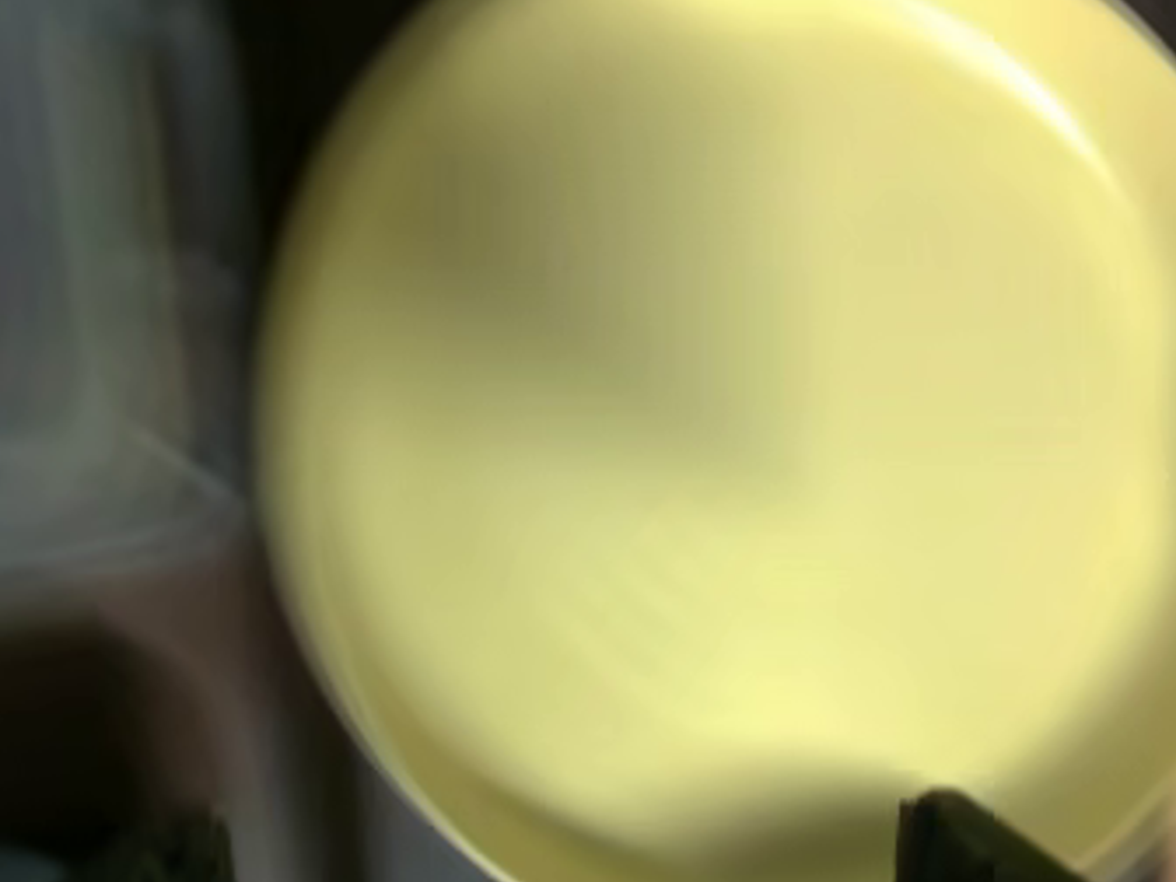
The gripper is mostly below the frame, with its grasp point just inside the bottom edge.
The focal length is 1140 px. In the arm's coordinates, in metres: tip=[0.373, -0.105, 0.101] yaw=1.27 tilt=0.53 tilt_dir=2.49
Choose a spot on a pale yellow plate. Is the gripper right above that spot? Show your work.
Pale yellow plate: pixel (792, 407)
Where the gripper would land: (433, 672)
Offset right in the image ~ 0.067 m
Offset up in the image ~ 0.047 m
Image right, in the arm's axes = (cos(yaw), sin(yaw)) = (cos(1.27), sin(1.27)) = (0.296, 0.955)
Image up, in the arm's axes = (-sin(yaw), cos(yaw)) = (-0.955, 0.296)
Move = offset right * image right + offset up * image up = 0.067 * (0.296, 0.955) + 0.047 * (-0.955, 0.296) = (-0.025, 0.078) m
Goal = tip + move = (0.373, -0.105) + (-0.025, 0.078) = (0.348, -0.027) m
Distance to move = sqrt((-0.025)**2 + 0.078**2) = 0.082 m
Lined up (within 0.02 m)? 0.082 >= 0.02, so no
